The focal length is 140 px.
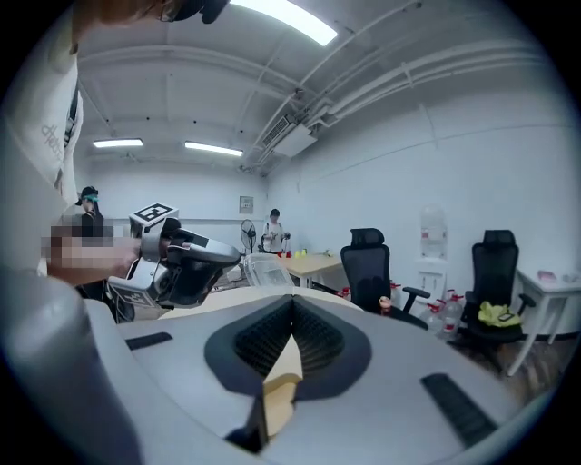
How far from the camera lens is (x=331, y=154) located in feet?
7.218

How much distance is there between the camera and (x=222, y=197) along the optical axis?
3.745 metres

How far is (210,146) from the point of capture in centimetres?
221.1

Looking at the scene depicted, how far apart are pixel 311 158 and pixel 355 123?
1.093m

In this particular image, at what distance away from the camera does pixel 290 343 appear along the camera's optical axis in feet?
1.297

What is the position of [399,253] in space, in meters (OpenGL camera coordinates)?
(1.207, -0.264, -1.314)

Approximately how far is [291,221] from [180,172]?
3408 millimetres

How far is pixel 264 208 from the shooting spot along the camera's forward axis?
4457 mm

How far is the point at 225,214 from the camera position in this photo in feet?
12.498

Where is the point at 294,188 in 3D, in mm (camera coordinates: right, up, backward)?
(48, 973, -3119)

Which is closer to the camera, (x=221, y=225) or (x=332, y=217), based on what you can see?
(x=332, y=217)

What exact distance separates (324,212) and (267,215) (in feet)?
8.007

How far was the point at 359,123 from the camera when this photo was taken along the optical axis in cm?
168.4

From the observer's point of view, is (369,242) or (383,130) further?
(383,130)

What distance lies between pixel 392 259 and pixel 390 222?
42.5cm

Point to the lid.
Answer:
[268,270]

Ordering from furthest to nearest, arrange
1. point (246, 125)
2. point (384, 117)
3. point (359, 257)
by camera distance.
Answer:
point (246, 125) > point (384, 117) > point (359, 257)

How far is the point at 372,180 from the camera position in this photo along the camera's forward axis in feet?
5.280
